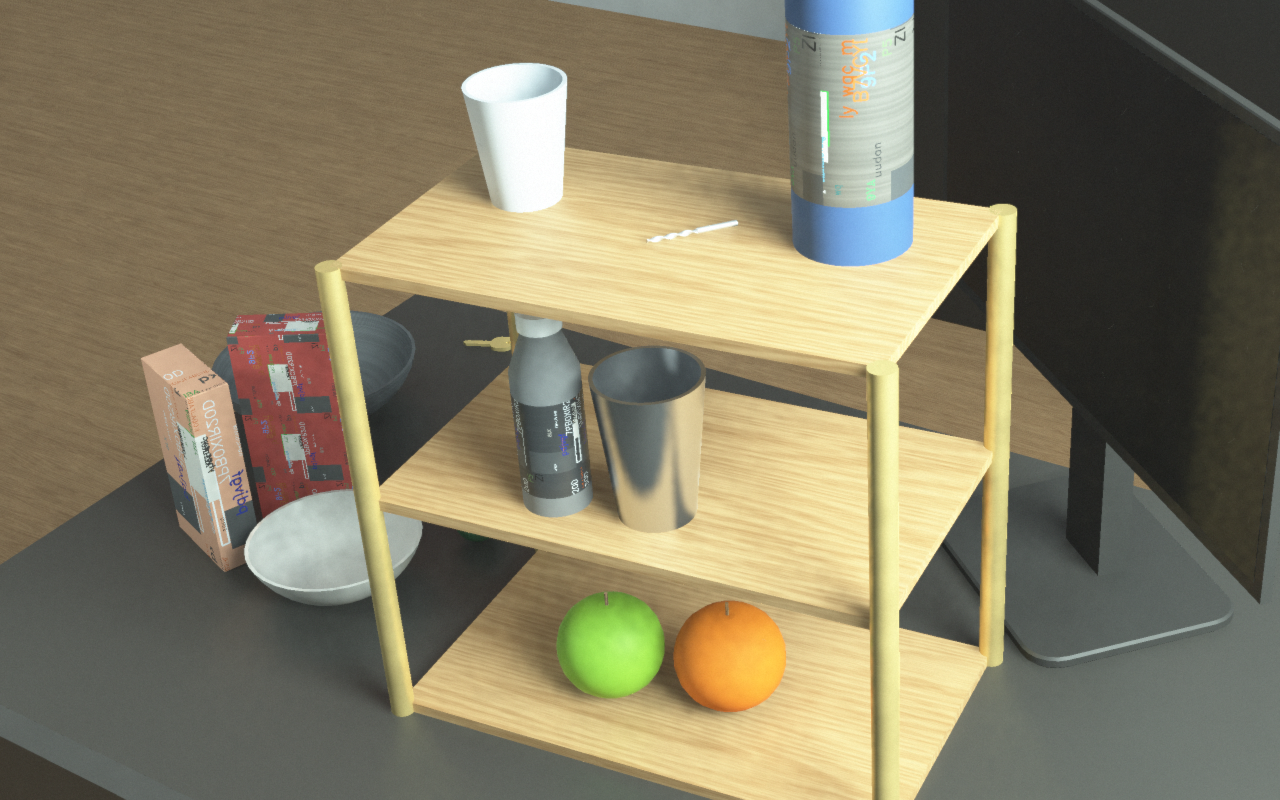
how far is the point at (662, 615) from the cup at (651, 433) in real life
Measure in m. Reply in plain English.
Straight line: 0.31 metres.
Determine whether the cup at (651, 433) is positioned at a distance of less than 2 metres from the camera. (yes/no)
Yes
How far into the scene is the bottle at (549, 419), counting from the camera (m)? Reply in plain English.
The camera is 1.27 metres from the bottle at (549, 419).
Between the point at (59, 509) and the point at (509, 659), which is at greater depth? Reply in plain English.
Farther: the point at (59, 509)
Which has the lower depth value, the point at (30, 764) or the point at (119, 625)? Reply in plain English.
Going with the point at (30, 764).
